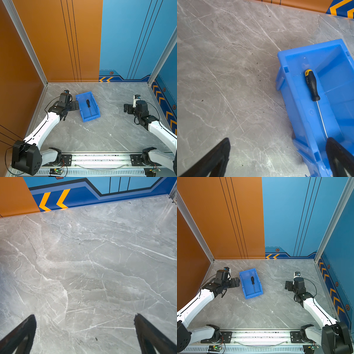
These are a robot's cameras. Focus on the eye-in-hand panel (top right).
| the thin silver shaft near (x=321, y=115) distance from fingertips | 8.4 inches. |
